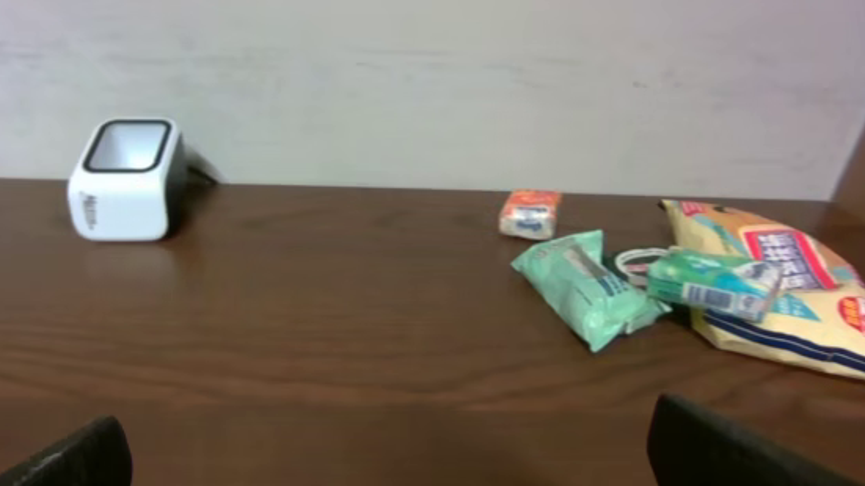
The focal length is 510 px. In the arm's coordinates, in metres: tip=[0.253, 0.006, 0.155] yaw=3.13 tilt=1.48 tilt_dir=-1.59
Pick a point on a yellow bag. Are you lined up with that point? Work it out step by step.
Yellow bag: pixel (818, 333)
Going straight down, the gripper lands: below the image
Error right in the image ~ 0.306 m
Error up in the image ~ 0.215 m
Image right, in the arm's axes = (cos(yaw), sin(yaw)) = (cos(3.13), sin(3.13)) = (-1.000, 0.012)
Image up, in the arm's axes = (-sin(yaw), cos(yaw)) = (-0.012, -1.000)
Move = error right * image right + error up * image up = 0.306 * (-1.000, 0.012) + 0.215 * (-0.012, -1.000) = (-0.309, -0.211) m
Goal = tip + move = (0.253, 0.006) + (-0.309, -0.211) = (-0.056, -0.205) m
Length of the move = sqrt((-0.309)**2 + (-0.211)**2) = 0.374 m
Lined up (within 0.02 m)? 0.374 >= 0.02, so no
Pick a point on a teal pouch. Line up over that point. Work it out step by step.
Teal pouch: pixel (606, 309)
Going straight down, the gripper lands: below the image
Error right in the image ~ 0.167 m
Error up in the image ~ 0.237 m
Image right, in the arm's axes = (cos(yaw), sin(yaw)) = (cos(3.13), sin(3.13)) = (-1.000, 0.012)
Image up, in the arm's axes = (-sin(yaw), cos(yaw)) = (-0.012, -1.000)
Move = error right * image right + error up * image up = 0.167 * (-1.000, 0.012) + 0.237 * (-0.012, -1.000) = (-0.170, -0.235) m
Goal = tip + move = (0.253, 0.006) + (-0.170, -0.235) = (0.083, -0.229) m
Length of the move = sqrt((-0.170)**2 + (-0.235)**2) = 0.290 m
Already lined up (within 0.02 m)? 0.290 >= 0.02, so no
